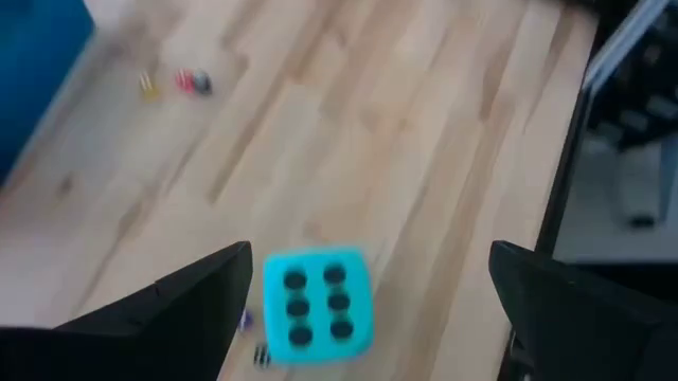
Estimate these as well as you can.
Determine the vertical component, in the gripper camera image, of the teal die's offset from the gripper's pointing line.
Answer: down: 110 millimetres
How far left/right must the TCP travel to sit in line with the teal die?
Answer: left: 27 millimetres
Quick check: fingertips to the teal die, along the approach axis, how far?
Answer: around 102 millimetres
